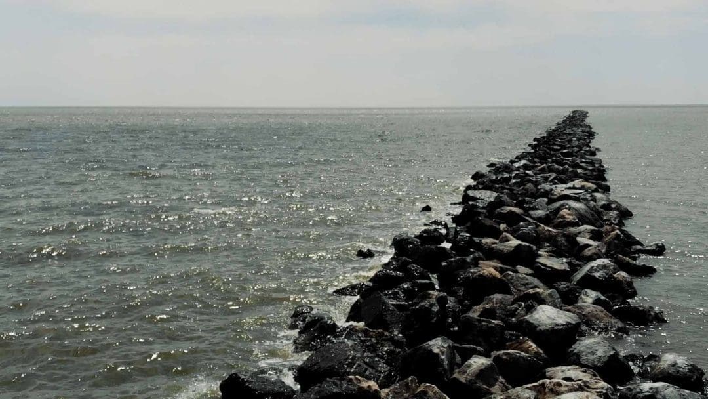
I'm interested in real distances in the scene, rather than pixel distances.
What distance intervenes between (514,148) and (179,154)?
26.6 meters

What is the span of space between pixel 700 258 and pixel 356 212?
10248mm

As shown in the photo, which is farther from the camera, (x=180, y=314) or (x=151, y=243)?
(x=151, y=243)

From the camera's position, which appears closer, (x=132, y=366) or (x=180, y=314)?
(x=132, y=366)

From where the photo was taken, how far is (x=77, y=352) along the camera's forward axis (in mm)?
8664

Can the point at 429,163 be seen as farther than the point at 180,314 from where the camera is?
Yes

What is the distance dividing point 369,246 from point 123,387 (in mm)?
8222

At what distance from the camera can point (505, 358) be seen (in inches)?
286

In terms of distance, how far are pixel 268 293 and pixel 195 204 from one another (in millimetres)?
10614

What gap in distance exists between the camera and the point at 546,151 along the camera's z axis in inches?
1414

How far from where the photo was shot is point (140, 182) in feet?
87.5

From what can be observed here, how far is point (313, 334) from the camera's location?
29.0 feet

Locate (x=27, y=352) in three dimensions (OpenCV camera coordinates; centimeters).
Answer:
(-488, 228, 862)

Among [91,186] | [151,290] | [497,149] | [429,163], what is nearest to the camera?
[151,290]

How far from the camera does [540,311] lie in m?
8.31

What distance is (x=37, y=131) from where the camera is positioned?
7206cm

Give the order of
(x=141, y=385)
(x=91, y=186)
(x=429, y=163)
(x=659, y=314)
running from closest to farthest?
1. (x=141, y=385)
2. (x=659, y=314)
3. (x=91, y=186)
4. (x=429, y=163)

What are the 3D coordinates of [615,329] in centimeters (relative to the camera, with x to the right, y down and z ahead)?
(400, 198, 882)

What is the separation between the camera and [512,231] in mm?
14039

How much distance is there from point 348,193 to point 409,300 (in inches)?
553

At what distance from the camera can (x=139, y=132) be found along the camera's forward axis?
74.7 meters

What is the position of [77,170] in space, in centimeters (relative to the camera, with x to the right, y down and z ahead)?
(-1460, -150, 3045)

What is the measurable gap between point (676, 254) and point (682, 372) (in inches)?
290
